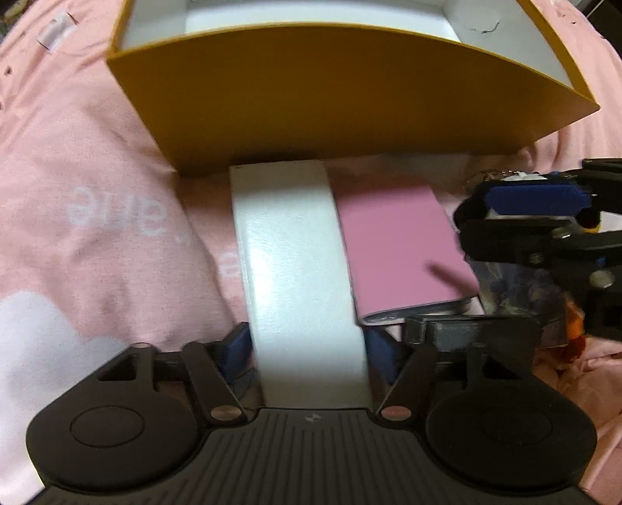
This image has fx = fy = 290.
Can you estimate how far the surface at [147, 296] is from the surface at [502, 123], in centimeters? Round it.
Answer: About 22 cm apart.
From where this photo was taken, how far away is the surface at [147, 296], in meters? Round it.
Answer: Roughly 0.10 m.
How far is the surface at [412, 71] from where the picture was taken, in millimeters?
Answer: I'd estimate 95 mm.
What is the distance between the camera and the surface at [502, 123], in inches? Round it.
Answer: Its depth is about 6 in.
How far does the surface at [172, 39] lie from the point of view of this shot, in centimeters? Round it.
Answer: Its depth is about 6 cm.
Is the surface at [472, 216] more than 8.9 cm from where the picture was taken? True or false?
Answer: True.
